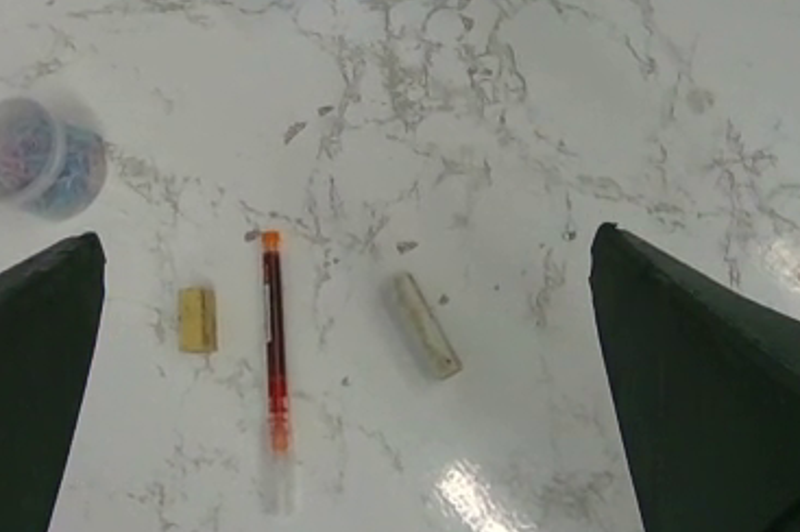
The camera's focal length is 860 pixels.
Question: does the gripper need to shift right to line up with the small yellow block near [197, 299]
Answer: Nope.

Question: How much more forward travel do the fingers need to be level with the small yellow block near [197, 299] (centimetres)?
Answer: 14.1

